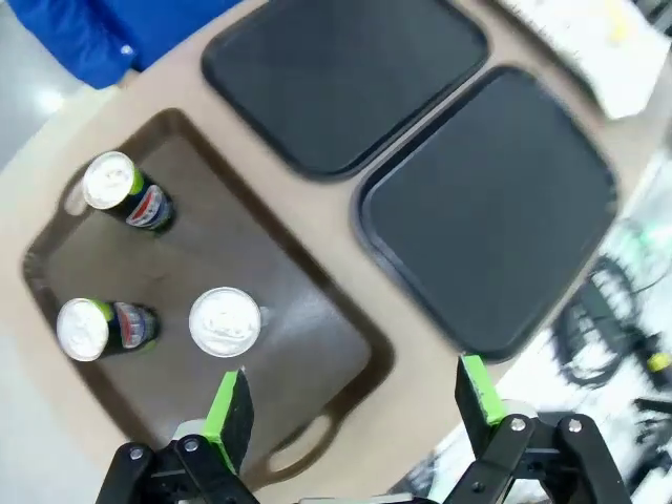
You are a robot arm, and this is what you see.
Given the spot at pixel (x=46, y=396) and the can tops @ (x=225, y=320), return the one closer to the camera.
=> the can tops @ (x=225, y=320)
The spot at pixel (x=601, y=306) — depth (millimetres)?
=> about 583 millimetres
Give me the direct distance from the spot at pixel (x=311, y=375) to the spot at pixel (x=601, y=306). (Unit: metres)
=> about 0.546 metres
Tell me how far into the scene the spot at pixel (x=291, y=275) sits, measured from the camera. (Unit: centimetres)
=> about 39.2 centimetres
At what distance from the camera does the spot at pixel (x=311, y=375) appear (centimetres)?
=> about 38.4 centimetres
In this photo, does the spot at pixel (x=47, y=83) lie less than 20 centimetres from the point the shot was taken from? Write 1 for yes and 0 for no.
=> 0
